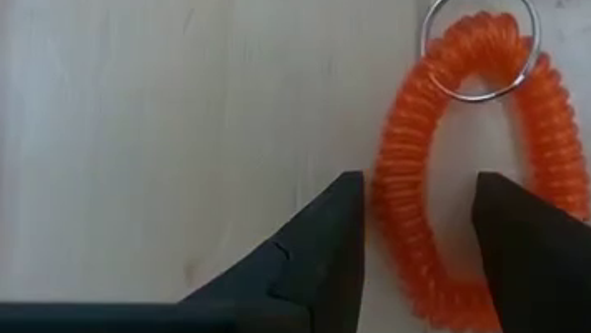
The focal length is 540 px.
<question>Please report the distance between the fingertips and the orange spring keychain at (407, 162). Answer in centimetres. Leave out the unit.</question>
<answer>0.8</answer>
